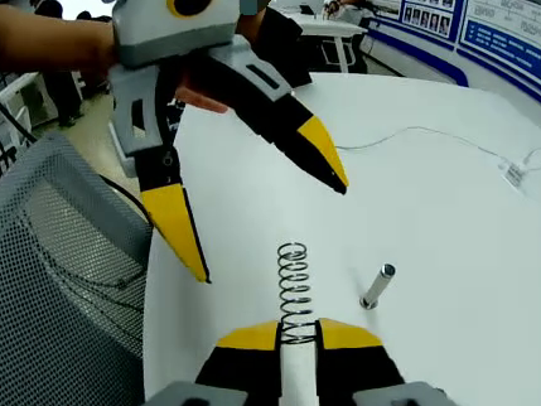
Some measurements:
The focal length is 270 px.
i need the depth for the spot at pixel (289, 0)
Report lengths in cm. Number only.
339.7
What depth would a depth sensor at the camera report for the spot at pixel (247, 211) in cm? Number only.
30.8
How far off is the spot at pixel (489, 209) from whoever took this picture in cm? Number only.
29.6
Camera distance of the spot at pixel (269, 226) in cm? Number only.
29.2
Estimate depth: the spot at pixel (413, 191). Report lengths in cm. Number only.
32.7
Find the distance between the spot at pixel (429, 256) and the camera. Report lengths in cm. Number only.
25.1
